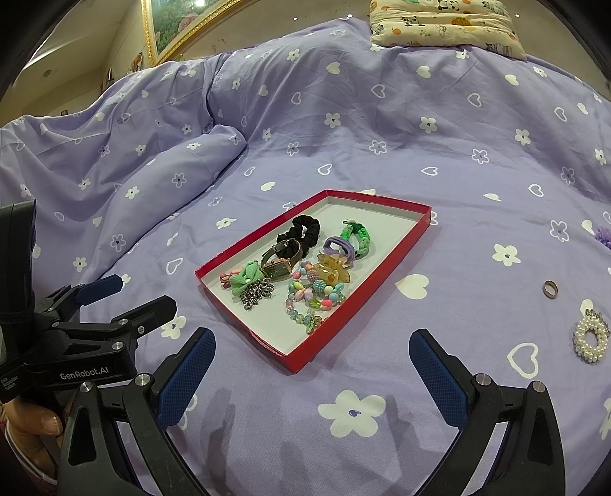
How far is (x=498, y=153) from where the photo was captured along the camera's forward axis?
0.36 meters

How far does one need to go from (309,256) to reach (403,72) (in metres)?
0.52

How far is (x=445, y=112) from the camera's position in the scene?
0.40m

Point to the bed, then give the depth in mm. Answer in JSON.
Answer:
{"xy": [382, 126], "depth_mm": 475}

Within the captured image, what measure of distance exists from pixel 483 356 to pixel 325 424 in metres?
0.14

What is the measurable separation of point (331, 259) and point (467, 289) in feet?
0.50

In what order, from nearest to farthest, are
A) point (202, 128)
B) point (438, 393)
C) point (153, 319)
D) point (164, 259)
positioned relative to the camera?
1. point (438, 393)
2. point (153, 319)
3. point (164, 259)
4. point (202, 128)

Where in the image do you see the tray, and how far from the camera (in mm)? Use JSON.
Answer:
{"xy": [371, 278], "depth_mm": 222}

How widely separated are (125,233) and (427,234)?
652mm

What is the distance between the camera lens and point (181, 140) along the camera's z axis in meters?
0.73

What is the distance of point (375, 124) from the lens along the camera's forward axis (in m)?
0.48

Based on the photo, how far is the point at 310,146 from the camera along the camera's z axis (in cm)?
56.8

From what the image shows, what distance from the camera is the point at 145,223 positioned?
50.2 cm

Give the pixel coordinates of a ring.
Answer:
(550,289)

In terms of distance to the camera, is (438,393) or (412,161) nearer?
(438,393)

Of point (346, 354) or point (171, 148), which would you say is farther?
point (171, 148)

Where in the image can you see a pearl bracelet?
(590,340)

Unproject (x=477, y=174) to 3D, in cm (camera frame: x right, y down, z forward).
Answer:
(33.4, -17.5, 35.9)

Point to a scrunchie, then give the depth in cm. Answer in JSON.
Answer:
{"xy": [305, 228], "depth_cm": 37.1}

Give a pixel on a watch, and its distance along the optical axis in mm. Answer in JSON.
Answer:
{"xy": [278, 263], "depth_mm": 280}

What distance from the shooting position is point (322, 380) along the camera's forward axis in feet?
0.54

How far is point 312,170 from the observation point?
53.9cm

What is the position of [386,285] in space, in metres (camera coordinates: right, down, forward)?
(0.080, 0.025, 0.239)
